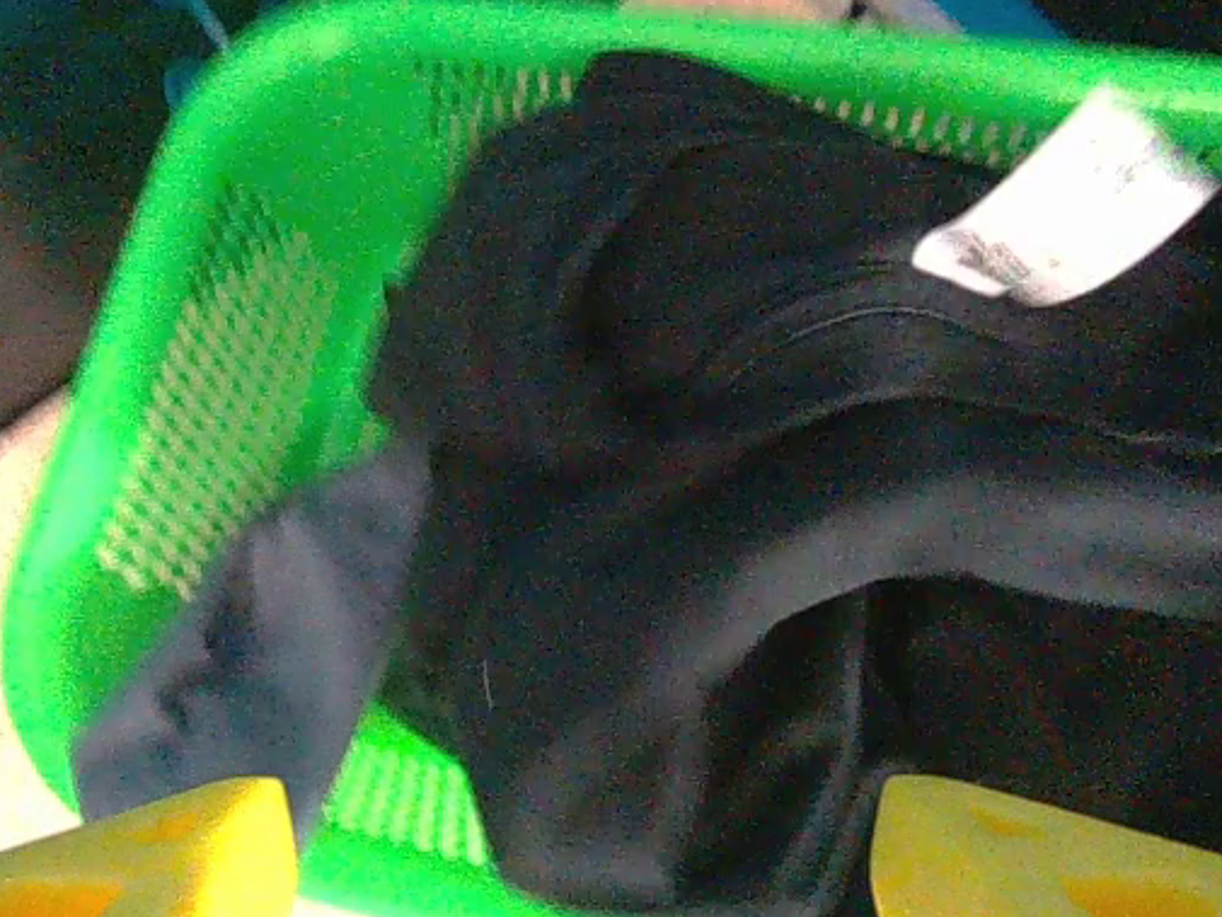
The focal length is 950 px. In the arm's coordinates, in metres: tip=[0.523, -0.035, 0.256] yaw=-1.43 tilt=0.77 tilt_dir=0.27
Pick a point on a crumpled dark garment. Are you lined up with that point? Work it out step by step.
Crumpled dark garment: pixel (758, 514)
Going straight down, the gripper lands at: (651, 795)
Error right in the picture ≈ 0.026 m
Error up in the picture ≈ 0.057 m
Picture right, in the arm's axes = (cos(yaw), sin(yaw)) = (cos(-1.43), sin(-1.43)) = (0.140, -0.990)
Picture up, in the arm's axes = (-sin(yaw), cos(yaw)) = (0.990, 0.140)
Move = error right × picture right + error up × picture up = 0.026 × (0.140, -0.990) + 0.057 × (0.990, 0.140) = (0.060, -0.018) m
Goal = tip + move = (0.523, -0.035) + (0.060, -0.018) = (0.583, -0.053) m
Distance to move = √(0.060² + (-0.018)²) = 0.063 m
Lined up (within 0.02 m)? 0.063 ≥ 0.02, so no
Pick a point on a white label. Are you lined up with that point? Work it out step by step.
White label: pixel (1065, 192)
Going straight down, the gripper lands at: (651, 795)
Error right in the picture ≈ 0.112 m
Error up in the picture ≈ 0.147 m
Picture right, in the arm's axes = (cos(yaw), sin(yaw)) = (cos(-1.43), sin(-1.43)) = (0.140, -0.990)
Picture up, in the arm's axes = (-sin(yaw), cos(yaw)) = (0.990, 0.140)
Move = error right × picture right + error up × picture up = 0.112 × (0.140, -0.990) + 0.147 × (0.990, 0.140) = (0.161, -0.090) m
Goal = tip + move = (0.523, -0.035) + (0.161, -0.090) = (0.684, -0.125) m
Distance to move = √(0.161² + (-0.090)²) = 0.184 m
Lined up (within 0.02 m)? 0.184 ≥ 0.02, so no
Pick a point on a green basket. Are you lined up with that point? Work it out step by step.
Green basket: pixel (129, 393)
Going straight down, the gripper lands at: (651, 795)
Error right in the picture ≈ -0.152 m
Error up in the picture ≈ 0.113 m
Picture right, in the arm's axes = (cos(yaw), sin(yaw)) = (cos(-1.43), sin(-1.43)) = (0.140, -0.990)
Picture up, in the arm's axes = (-sin(yaw), cos(yaw)) = (0.990, 0.140)
Move = error right × picture right + error up × picture up = -0.152 × (0.140, -0.990) + 0.113 × (0.990, 0.140) = (0.091, 0.166) m
Goal = tip + move = (0.523, -0.035) + (0.091, 0.166) = (0.614, 0.131) m
Distance to move = √(0.091² + 0.166²) = 0.189 m
Lined up (within 0.02 m)? 0.189 ≥ 0.02, so no
